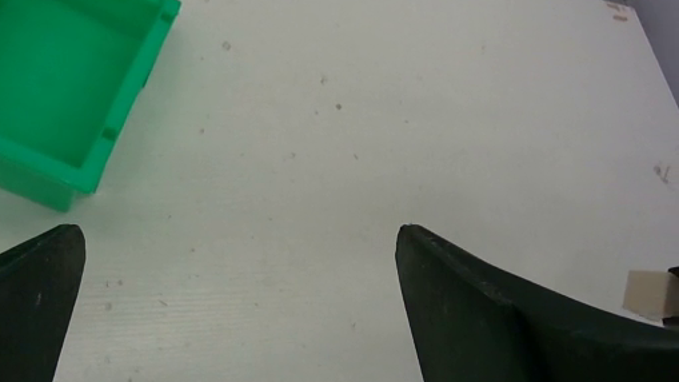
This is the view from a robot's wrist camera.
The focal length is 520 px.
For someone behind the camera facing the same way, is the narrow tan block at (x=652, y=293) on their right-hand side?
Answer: yes
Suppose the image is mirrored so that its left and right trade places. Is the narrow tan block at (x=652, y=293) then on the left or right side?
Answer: left
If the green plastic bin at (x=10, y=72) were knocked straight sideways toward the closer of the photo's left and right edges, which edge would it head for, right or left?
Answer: left
